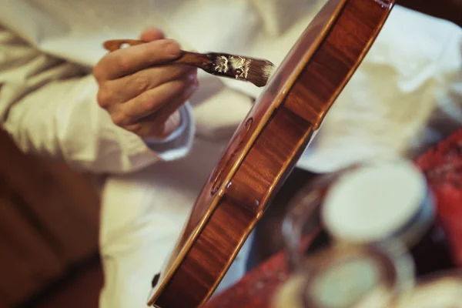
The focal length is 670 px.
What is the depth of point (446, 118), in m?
0.902
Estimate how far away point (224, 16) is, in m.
0.918
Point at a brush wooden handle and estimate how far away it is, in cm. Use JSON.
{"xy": [181, 60], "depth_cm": 67.7}
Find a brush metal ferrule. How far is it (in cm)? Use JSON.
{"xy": [232, 65], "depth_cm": 64.2}
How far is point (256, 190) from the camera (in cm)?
59.2
